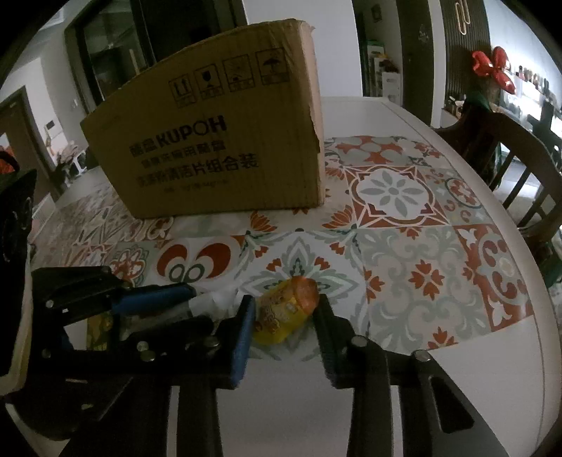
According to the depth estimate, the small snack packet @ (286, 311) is eleven centimetres from the camera.
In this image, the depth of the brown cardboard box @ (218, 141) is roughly fourteen centimetres.
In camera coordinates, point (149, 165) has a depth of sixteen centimetres.
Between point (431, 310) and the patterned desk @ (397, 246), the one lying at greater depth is the patterned desk @ (397, 246).
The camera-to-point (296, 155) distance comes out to fourteen centimetres.
